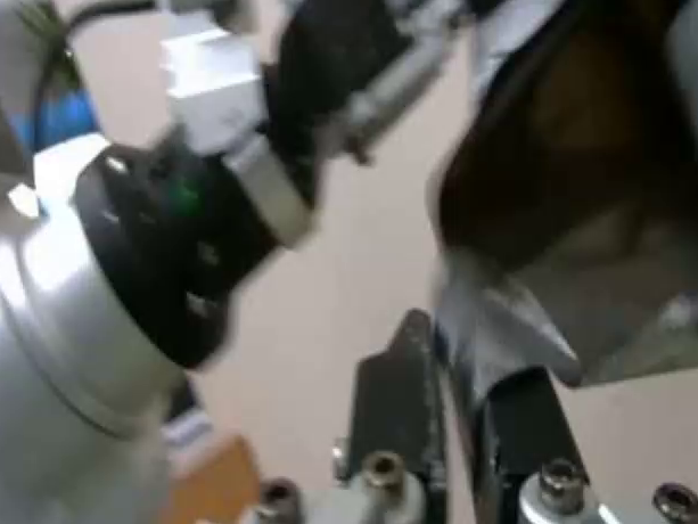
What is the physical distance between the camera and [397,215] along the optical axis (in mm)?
653

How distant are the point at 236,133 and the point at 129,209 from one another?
0.032 m

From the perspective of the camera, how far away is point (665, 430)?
0.431m

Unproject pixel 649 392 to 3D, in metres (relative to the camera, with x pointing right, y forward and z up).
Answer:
(0.253, 0.434, -0.082)

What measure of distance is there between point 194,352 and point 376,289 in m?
0.584

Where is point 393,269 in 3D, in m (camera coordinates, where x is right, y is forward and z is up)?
(0.057, 0.694, -0.008)

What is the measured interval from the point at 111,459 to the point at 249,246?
6.2 cm

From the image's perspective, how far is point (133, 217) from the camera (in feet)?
0.506

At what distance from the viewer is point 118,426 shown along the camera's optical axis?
0.163 metres

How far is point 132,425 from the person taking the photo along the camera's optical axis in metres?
0.165

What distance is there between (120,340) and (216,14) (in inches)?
2.97

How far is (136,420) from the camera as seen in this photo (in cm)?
16.6

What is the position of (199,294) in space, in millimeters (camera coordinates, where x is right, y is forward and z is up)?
(-42, 163, -7)

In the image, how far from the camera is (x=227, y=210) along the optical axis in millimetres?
157

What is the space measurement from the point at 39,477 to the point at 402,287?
552 millimetres

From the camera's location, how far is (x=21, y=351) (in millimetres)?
153

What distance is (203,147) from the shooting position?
0.154 meters
